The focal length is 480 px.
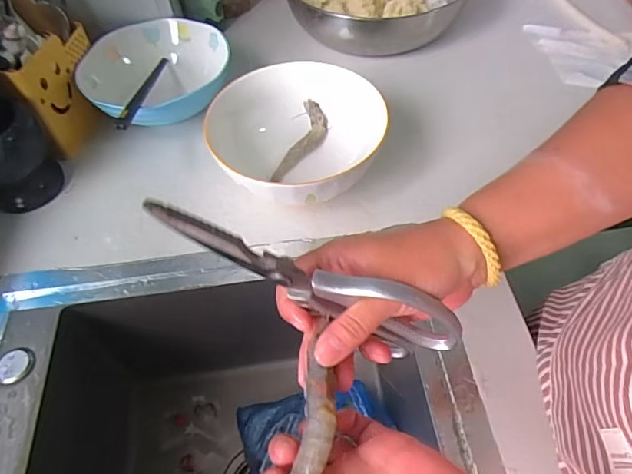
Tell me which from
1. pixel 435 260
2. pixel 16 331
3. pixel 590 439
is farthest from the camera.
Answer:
pixel 16 331

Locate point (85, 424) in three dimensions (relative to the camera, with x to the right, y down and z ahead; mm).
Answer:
(-286, 233, 599)

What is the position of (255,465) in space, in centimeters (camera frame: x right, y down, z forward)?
(-7.4, 27.7, 58.4)

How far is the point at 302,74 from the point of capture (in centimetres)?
59.9

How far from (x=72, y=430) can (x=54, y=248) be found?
8.88 inches

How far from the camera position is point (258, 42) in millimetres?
778

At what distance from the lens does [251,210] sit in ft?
1.888

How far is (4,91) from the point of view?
0.555 meters

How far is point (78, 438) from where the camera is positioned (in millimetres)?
590

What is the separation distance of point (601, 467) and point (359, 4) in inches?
27.41

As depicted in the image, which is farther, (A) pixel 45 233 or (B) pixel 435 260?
(A) pixel 45 233

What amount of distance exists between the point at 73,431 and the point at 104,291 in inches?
7.92

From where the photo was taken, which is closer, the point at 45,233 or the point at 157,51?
the point at 45,233

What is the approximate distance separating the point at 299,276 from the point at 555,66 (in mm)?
633

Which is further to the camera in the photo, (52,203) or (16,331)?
(52,203)

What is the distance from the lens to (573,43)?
737mm

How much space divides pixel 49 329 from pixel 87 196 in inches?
7.01

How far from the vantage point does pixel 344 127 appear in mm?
596

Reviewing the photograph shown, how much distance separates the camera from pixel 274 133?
60.5cm

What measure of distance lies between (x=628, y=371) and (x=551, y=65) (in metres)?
0.580

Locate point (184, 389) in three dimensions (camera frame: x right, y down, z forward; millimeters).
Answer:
(-180, 209, 659)

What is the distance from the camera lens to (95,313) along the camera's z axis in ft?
1.749

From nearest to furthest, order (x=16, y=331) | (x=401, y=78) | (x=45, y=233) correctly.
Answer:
(x=16, y=331) < (x=45, y=233) < (x=401, y=78)
